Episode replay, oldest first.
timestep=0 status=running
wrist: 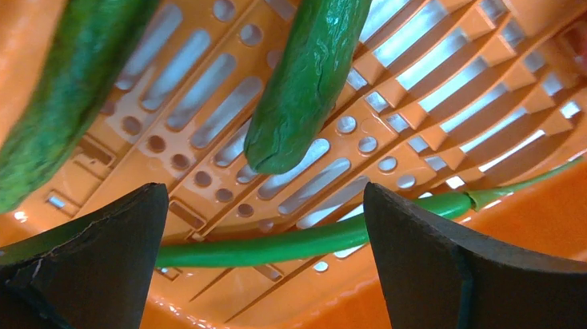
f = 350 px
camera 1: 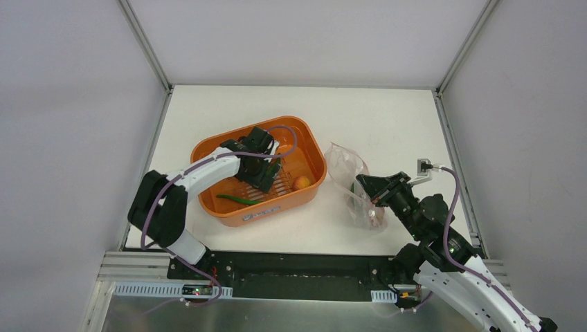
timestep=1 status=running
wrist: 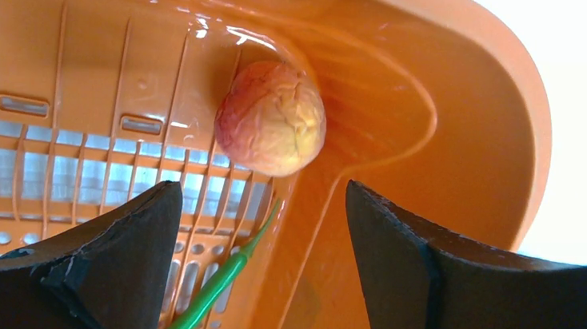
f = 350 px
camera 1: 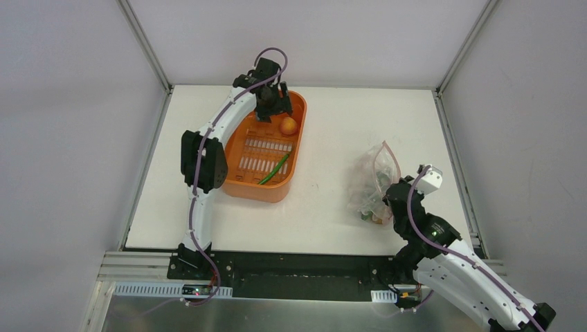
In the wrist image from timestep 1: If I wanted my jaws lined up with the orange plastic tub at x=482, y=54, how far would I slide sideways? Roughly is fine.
About 7 cm right.
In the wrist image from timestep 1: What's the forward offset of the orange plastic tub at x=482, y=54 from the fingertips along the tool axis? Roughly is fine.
1 cm forward.
